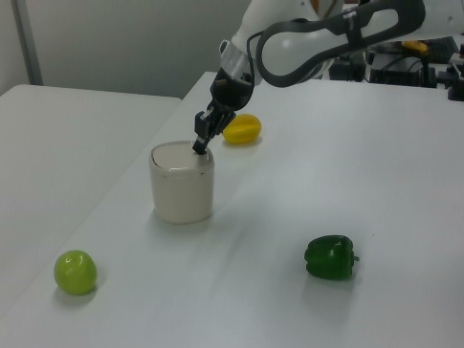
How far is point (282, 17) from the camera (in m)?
1.001
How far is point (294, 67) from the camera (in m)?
0.924
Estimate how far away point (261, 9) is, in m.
1.004
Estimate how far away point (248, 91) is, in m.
1.096
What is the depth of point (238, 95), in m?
1.094
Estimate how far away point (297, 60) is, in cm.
91.8
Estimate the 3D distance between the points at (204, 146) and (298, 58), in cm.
31.8
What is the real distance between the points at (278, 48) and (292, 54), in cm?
2.3
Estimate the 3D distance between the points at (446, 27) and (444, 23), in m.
0.009
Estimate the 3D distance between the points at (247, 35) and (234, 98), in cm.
11.7
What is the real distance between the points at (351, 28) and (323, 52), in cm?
5.2
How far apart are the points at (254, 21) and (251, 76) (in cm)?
9.7
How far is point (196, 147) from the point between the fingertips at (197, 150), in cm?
1.7
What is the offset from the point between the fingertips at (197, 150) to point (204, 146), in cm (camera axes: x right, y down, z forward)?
1.3, -0.5, -1.9
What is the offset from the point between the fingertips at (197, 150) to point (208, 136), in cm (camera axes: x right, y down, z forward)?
1.9, -2.3, -4.1
